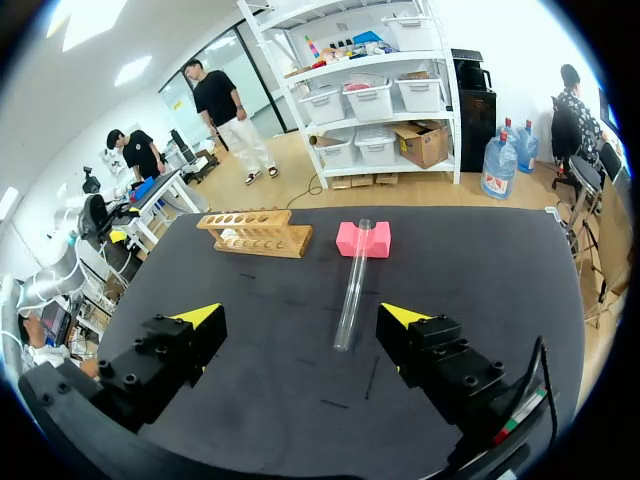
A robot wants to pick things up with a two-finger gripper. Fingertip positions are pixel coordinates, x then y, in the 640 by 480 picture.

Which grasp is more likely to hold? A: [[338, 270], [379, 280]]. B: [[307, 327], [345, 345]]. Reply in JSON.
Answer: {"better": "A", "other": "finger_hits_object"}

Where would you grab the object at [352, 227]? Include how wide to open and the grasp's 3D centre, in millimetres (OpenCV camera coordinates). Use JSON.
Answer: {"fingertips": [[337, 252], [392, 254]], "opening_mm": 90, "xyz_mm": [90, 32, 322]}

